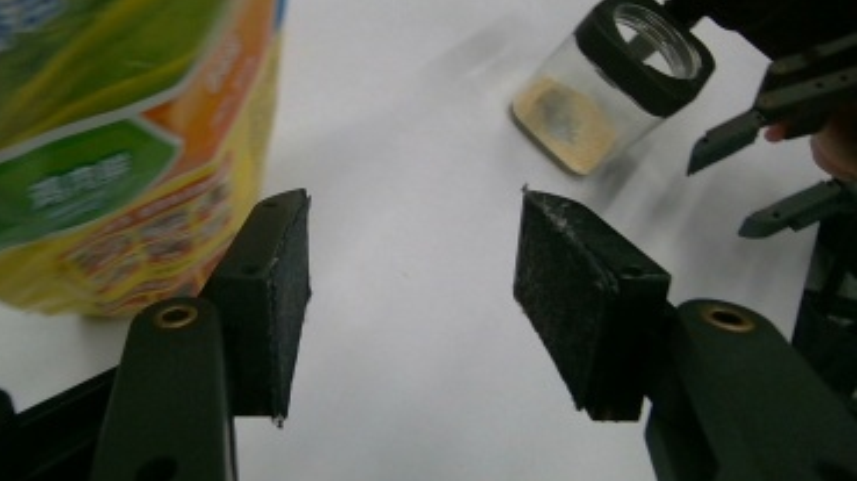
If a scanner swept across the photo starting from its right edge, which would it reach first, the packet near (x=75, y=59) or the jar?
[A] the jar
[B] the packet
A

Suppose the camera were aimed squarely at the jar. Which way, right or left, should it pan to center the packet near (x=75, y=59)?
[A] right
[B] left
B

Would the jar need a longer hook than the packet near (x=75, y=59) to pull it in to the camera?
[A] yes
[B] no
A

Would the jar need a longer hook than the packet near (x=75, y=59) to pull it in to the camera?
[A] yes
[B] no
A

